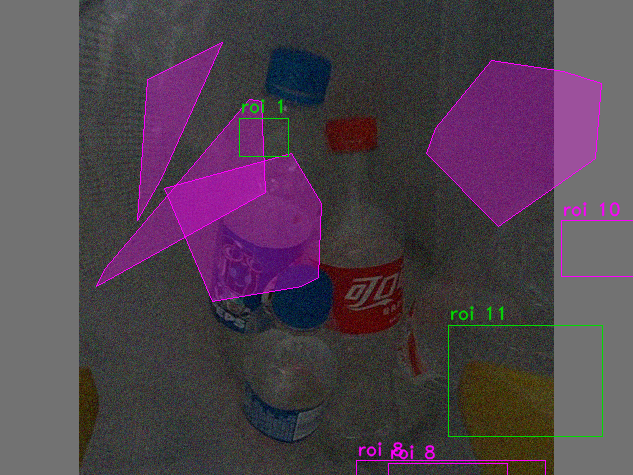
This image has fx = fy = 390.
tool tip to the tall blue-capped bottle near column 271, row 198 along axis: 129 millimetres
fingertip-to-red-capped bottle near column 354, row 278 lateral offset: 47 millimetres to the right
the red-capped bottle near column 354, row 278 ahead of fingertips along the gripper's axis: 128 millimetres
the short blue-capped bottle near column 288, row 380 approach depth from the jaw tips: 86 millimetres
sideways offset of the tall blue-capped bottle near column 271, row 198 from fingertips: 2 millimetres to the left
